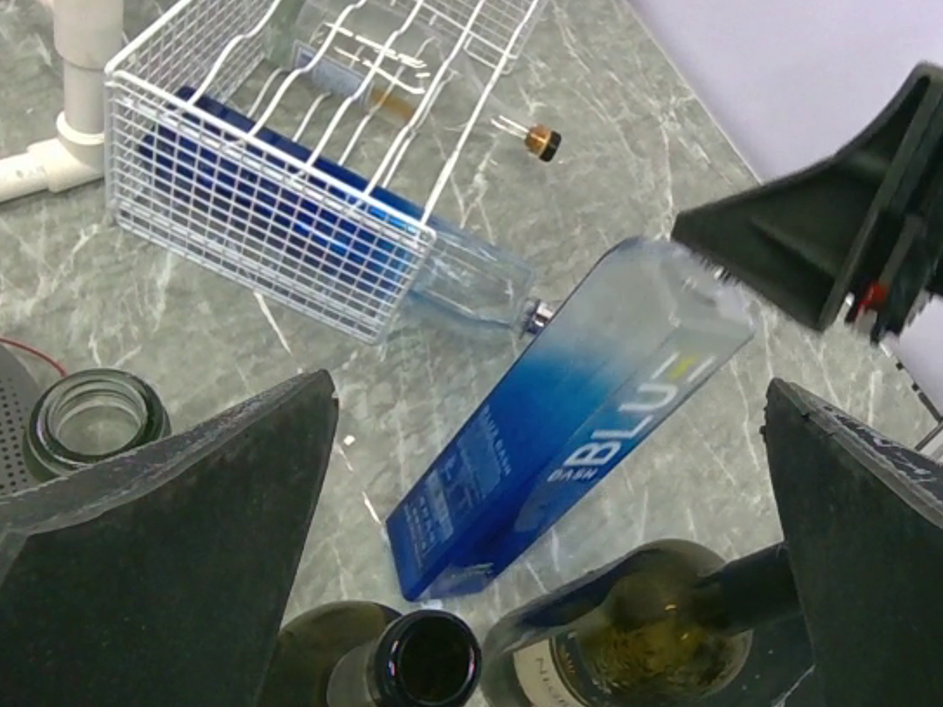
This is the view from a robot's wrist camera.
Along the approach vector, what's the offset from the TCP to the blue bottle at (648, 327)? around 12 cm
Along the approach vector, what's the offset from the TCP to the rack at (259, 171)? around 26 cm
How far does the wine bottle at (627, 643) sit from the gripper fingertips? around 24 cm
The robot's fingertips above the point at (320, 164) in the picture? no
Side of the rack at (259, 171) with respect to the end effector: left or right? left
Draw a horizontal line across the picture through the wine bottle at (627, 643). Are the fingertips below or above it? above
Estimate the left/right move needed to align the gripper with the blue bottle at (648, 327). 4 cm right
